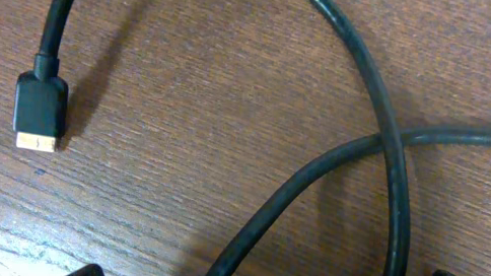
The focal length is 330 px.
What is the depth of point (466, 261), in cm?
10.0
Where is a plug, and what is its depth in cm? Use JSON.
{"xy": [43, 89], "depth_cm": 11.9}
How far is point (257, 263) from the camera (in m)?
0.109
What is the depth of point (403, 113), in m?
0.110
